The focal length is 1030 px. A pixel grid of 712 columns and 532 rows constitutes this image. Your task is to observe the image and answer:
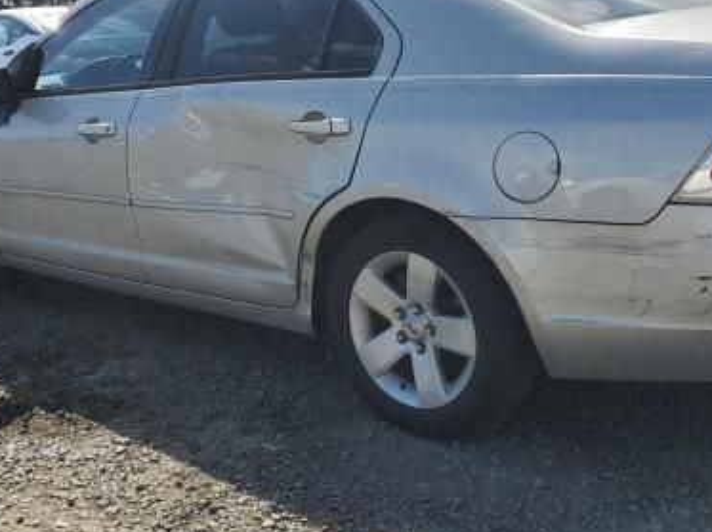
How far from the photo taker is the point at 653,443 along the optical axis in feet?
10.8

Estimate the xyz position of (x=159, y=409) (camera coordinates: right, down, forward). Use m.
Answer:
(-0.72, 0.52, 3.81)

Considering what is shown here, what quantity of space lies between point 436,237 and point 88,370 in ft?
5.89

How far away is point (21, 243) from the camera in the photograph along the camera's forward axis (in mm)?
4726

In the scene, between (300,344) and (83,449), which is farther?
(300,344)

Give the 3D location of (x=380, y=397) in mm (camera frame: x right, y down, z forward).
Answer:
(83, 436, 3429)

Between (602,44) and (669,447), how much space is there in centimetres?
130

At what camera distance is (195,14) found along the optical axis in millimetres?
3962

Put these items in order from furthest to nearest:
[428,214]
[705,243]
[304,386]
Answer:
1. [304,386]
2. [428,214]
3. [705,243]

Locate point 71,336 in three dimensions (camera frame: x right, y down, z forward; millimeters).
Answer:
(-1269, 314, 4623)

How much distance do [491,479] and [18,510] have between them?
143 cm

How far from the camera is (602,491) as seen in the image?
3.04 meters

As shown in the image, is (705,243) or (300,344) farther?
(300,344)

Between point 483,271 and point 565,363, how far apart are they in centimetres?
36

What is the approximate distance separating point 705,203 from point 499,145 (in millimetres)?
600

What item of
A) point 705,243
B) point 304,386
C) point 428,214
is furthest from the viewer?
point 304,386

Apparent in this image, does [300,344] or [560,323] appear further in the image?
[300,344]

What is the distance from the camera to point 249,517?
3.02m

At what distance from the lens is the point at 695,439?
10.9 ft

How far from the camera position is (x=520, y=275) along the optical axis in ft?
9.62

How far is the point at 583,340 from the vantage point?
2.92m

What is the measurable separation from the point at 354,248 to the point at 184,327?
153 centimetres

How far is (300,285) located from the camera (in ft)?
11.7
